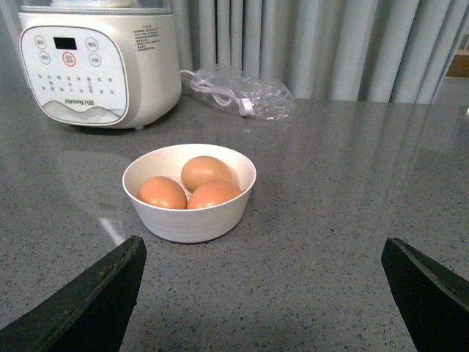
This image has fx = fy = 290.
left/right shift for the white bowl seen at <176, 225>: left: 54 millimetres
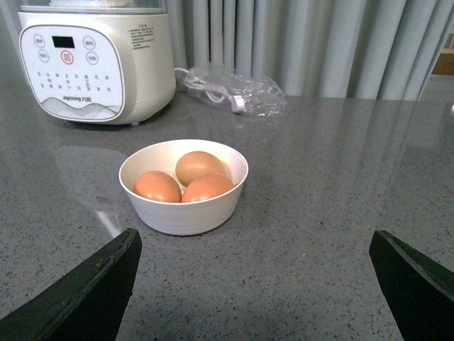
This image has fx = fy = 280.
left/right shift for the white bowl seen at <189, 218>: left: 39 millimetres
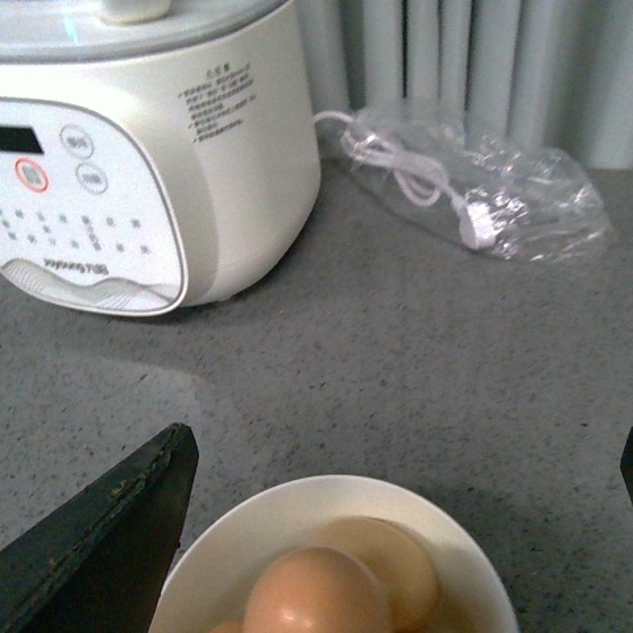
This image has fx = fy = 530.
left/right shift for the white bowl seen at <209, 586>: left: 61 millimetres
